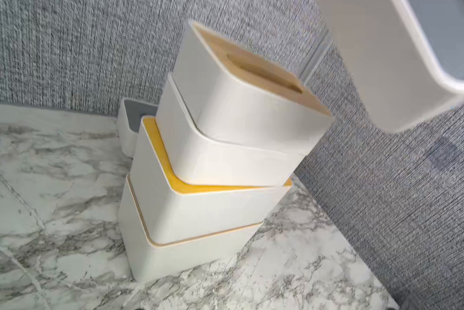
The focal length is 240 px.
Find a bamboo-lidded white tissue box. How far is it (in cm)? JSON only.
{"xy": [249, 103], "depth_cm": 21.9}
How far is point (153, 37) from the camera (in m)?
0.53
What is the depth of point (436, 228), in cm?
64.9
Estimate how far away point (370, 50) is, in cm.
16.4
